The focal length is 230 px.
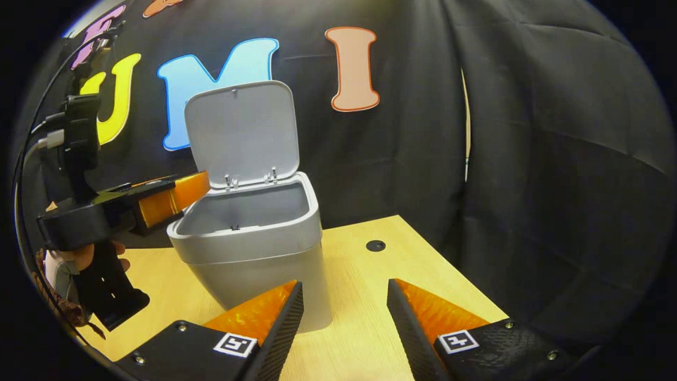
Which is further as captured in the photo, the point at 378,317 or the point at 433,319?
the point at 378,317

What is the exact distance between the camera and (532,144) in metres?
0.423

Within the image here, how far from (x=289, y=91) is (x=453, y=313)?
371mm

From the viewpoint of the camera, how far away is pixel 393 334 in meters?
0.315

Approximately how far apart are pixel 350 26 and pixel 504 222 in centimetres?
81.4

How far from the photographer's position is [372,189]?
711 mm

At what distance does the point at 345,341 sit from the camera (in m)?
0.313

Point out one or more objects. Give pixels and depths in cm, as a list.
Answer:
- desk (383, 267): 51.3 cm

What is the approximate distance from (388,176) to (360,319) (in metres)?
0.492

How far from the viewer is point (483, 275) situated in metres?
0.645

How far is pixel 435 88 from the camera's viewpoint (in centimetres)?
59.5

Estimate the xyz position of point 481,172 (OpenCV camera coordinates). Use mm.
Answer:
(445, -64, 597)

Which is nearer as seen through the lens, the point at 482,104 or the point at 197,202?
the point at 197,202

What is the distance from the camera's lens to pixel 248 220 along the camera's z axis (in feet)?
1.358

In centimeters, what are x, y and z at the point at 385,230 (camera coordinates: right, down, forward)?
(14.5, 14.2, 68.0)

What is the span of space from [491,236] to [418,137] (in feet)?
1.461

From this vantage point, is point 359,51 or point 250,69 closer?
point 250,69

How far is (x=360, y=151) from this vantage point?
65.4 centimetres
